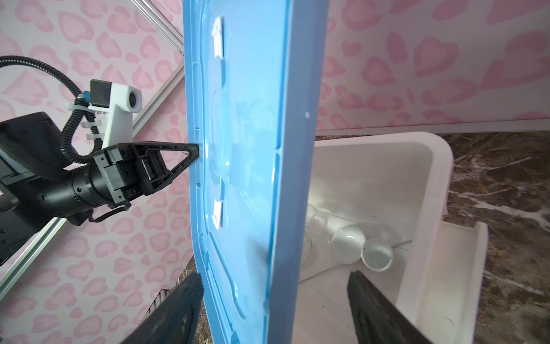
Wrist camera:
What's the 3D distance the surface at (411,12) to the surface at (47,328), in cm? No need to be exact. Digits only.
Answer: 115
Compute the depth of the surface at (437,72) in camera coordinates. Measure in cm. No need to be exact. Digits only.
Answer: 32
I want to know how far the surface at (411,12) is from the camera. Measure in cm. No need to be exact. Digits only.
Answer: 28
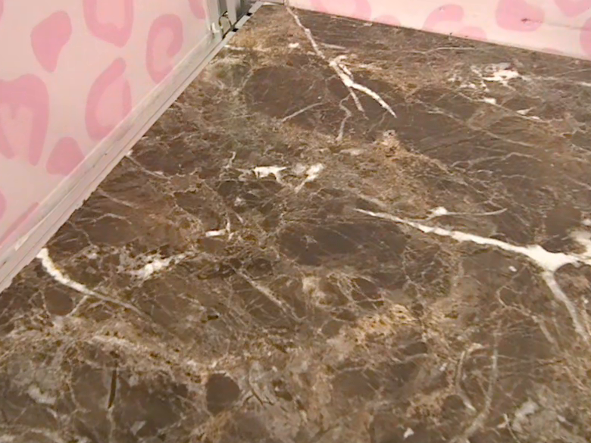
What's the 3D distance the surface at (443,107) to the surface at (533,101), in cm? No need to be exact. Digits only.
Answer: 6
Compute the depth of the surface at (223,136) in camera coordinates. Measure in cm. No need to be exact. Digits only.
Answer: 34
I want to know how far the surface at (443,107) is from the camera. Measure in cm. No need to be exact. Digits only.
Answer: 36
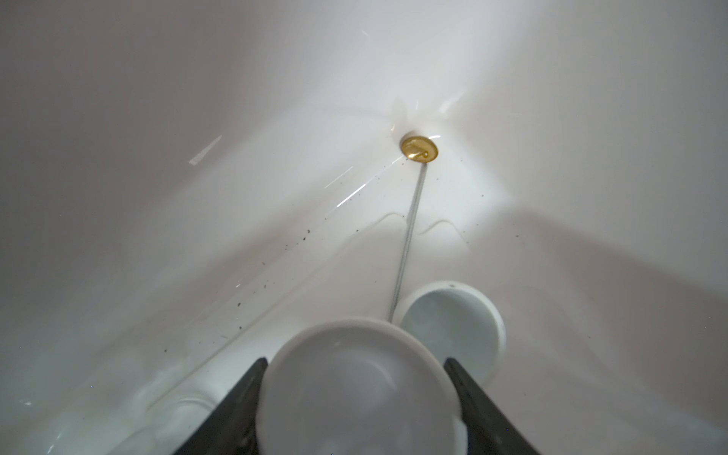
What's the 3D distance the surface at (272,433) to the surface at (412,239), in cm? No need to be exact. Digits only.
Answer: 10
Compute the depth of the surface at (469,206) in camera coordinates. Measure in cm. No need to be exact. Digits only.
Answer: 15
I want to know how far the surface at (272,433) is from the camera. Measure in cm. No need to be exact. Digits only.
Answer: 8
